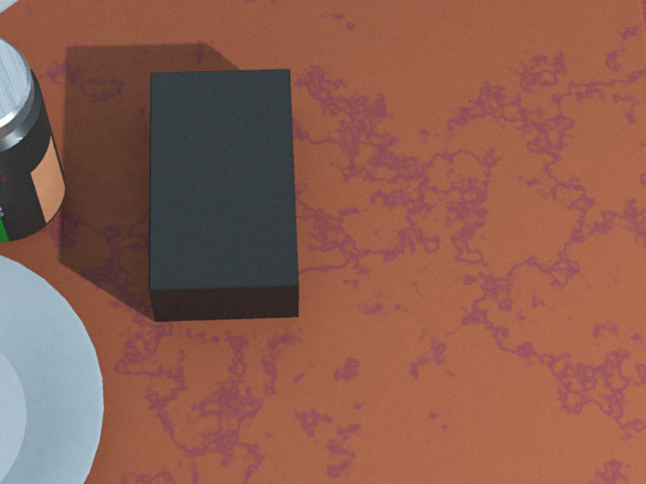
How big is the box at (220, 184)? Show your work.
True size: about 14.7 cm
Endpoints: (218, 71), (224, 319)
Size in the image = sqrt((224 - 218)^2 + (319 - 71)^2) = 248 px
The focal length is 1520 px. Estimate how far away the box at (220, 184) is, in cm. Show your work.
Depth = focal length * true size / size in the image = 1520 * 14.7 / 248 = 90.1 cm
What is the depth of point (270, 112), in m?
0.88
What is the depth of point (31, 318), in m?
0.85
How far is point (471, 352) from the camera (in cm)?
86.4
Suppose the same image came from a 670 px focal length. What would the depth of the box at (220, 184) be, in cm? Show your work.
Depth = focal length * true size / size in the image = 670 * 14.7 / 248 = 39.7 cm
